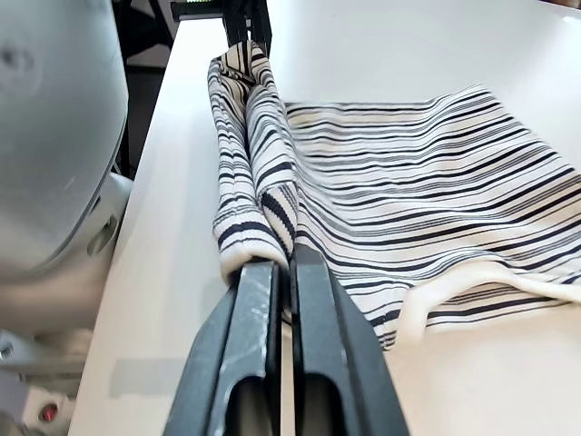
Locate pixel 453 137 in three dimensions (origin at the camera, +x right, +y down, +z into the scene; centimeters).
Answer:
(14.7, -8.8, 24.6)

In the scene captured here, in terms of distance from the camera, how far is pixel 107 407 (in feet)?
0.430

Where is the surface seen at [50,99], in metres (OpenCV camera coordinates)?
(-0.093, -0.053, 0.106)

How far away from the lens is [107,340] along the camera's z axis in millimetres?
149

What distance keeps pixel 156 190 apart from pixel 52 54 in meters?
0.112

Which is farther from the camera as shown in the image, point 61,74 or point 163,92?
point 163,92

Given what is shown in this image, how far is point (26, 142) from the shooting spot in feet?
0.326

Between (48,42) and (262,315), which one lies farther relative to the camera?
(48,42)

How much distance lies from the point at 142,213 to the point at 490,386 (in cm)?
23.7

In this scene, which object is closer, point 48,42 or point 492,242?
point 48,42

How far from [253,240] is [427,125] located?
258 mm

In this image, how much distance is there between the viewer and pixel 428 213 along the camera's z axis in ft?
0.646

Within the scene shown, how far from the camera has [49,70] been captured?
0.105 m

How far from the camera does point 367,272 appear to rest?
0.544 feet

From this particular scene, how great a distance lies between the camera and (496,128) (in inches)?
9.95

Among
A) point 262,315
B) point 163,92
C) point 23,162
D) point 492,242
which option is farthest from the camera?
point 163,92

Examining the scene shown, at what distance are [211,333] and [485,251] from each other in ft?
0.636

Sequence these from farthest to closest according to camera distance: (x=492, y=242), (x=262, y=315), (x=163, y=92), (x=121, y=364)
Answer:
(x=163, y=92) > (x=492, y=242) > (x=121, y=364) > (x=262, y=315)

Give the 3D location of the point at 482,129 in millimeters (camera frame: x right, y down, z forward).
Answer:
(177, -97, 252)

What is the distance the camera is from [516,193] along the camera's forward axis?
0.217 meters

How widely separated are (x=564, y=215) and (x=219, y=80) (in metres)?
0.273

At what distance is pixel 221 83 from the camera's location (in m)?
0.197
